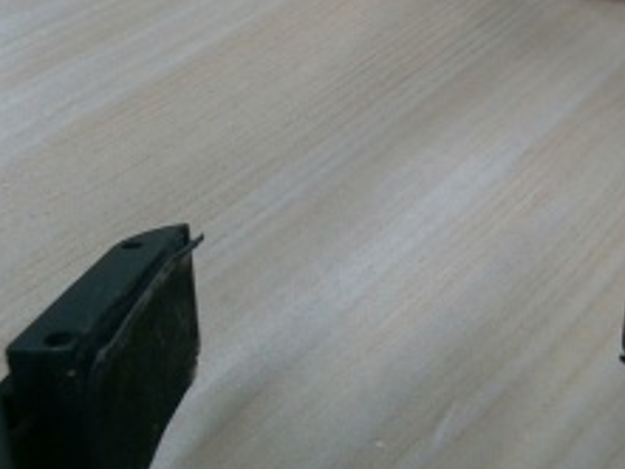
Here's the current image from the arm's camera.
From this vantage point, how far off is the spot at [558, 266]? 13.6 cm
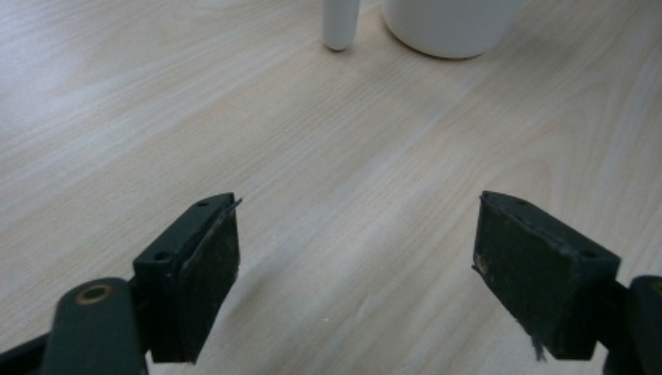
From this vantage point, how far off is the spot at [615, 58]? 19.7 cm
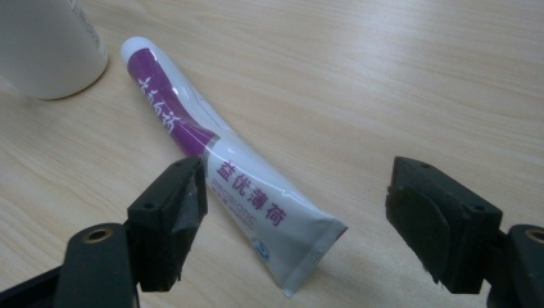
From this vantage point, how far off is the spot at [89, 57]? 20.8 cm
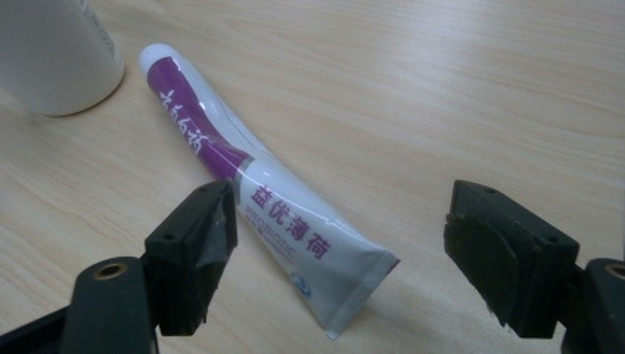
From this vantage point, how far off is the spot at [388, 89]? 20.0 cm
